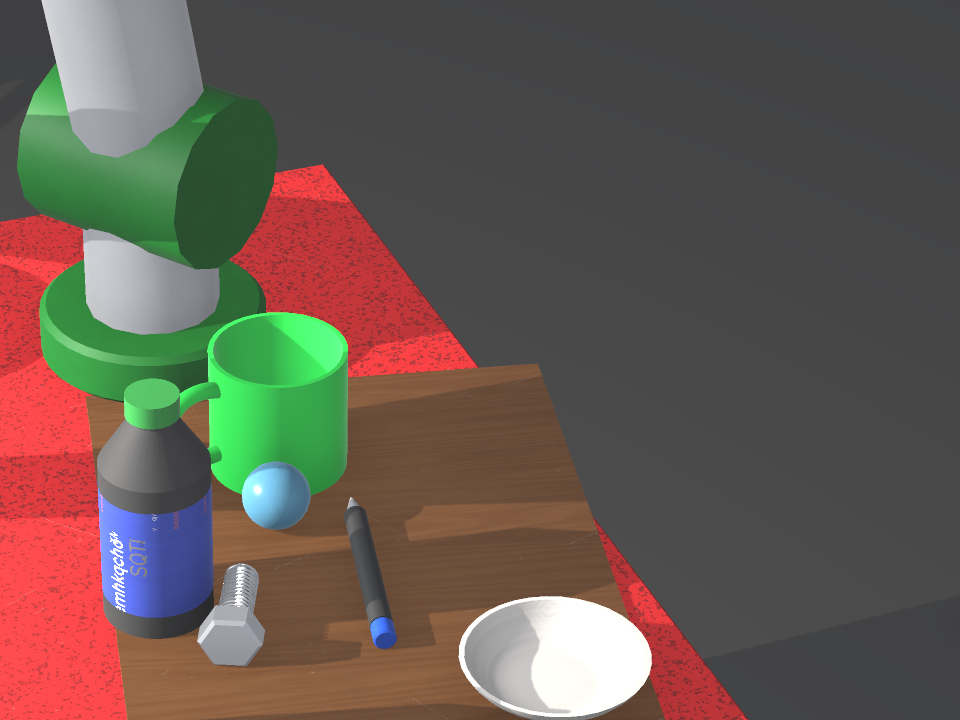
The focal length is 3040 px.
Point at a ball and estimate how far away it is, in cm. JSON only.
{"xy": [276, 495], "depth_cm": 175.1}
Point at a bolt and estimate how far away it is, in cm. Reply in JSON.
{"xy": [233, 620], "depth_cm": 165.3}
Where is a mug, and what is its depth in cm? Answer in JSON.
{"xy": [276, 412], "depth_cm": 176.7}
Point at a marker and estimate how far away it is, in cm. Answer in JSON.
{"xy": [369, 576], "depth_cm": 172.0}
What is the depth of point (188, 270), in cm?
187.1
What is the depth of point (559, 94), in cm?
384.4
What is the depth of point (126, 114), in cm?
178.7
